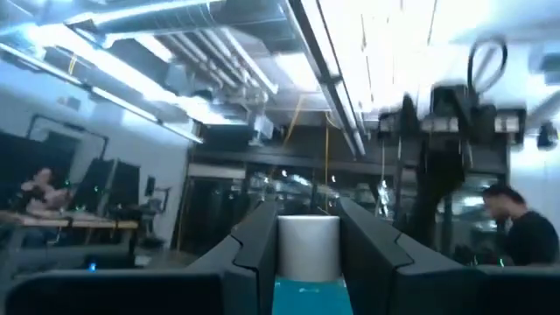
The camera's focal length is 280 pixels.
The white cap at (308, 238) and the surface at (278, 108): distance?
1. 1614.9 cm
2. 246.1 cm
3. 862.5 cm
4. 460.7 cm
4.

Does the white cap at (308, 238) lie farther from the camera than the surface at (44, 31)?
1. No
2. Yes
1.

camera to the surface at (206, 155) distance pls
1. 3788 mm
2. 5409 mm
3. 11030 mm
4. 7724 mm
2.

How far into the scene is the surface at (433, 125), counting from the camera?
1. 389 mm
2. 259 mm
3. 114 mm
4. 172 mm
1.

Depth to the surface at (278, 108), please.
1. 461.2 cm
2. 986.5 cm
1.

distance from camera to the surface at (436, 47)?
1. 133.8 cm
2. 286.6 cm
2.

